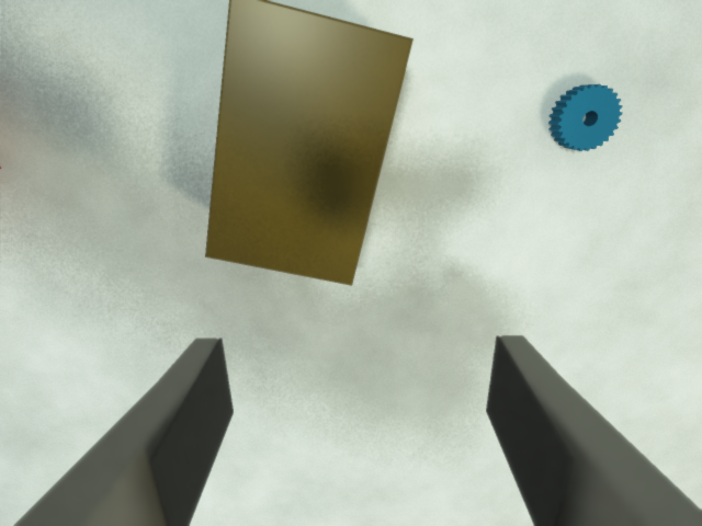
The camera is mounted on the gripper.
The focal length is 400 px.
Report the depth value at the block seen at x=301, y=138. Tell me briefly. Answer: Somewhere near 13.5 centimetres.
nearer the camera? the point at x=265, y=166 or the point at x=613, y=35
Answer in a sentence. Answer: That's the point at x=265, y=166.
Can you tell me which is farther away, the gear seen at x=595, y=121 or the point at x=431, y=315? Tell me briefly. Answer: the point at x=431, y=315
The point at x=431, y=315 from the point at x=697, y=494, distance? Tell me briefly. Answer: Roughly 23.2 centimetres.
